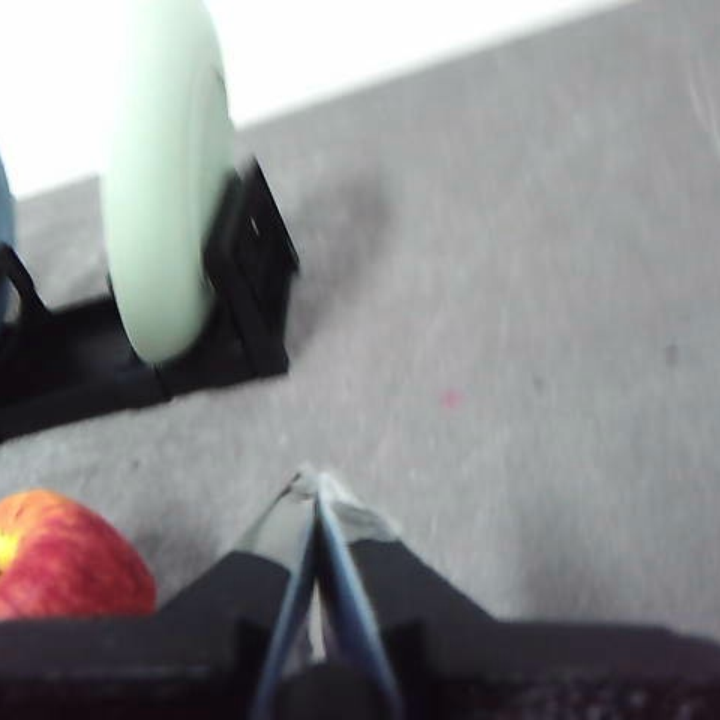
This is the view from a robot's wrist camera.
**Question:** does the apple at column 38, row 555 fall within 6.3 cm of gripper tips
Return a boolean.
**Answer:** false

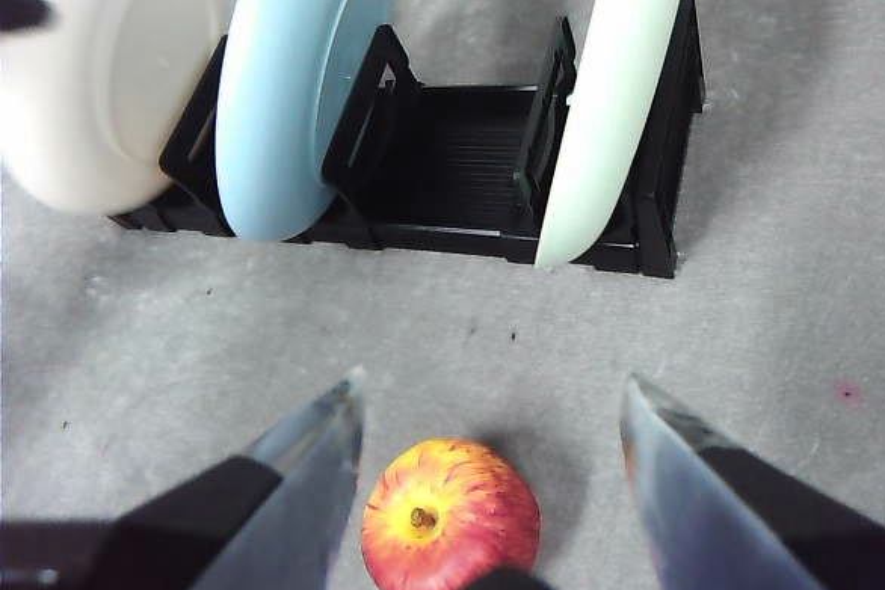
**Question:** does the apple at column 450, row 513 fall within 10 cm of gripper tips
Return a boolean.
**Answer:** false

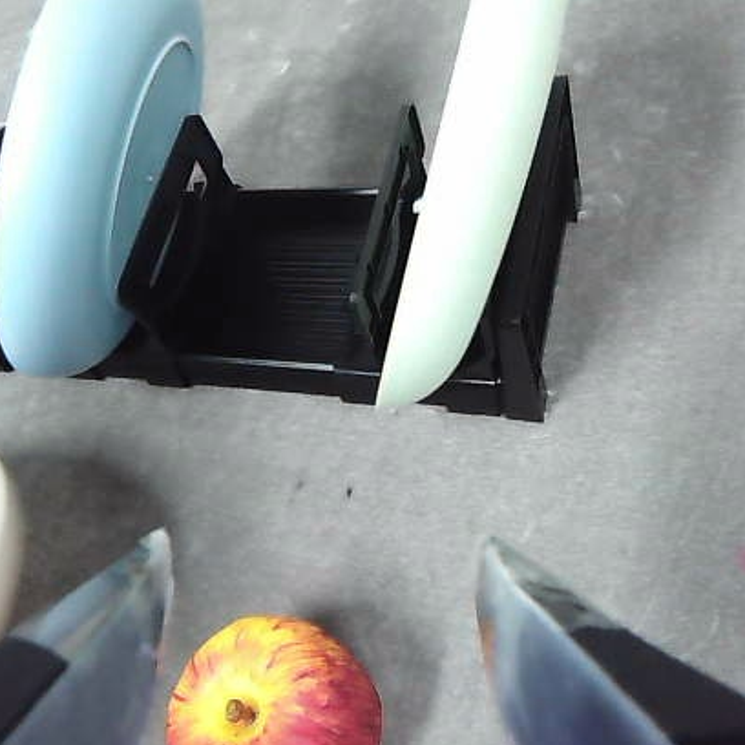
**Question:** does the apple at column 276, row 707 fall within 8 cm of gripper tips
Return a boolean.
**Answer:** false

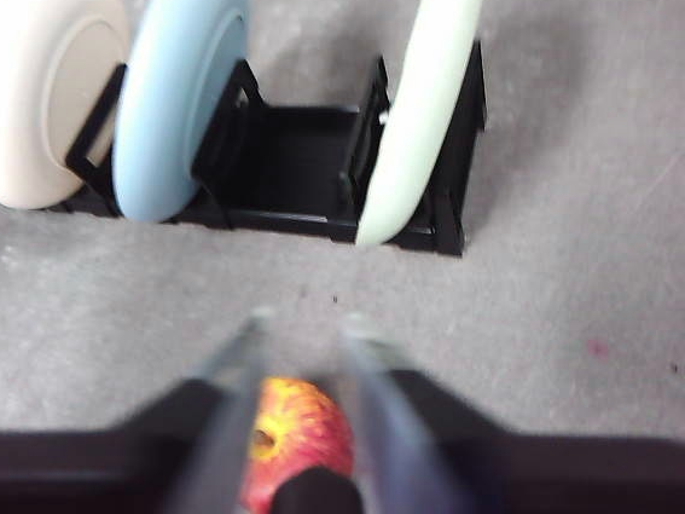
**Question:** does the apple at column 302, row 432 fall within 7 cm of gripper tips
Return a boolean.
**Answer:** false

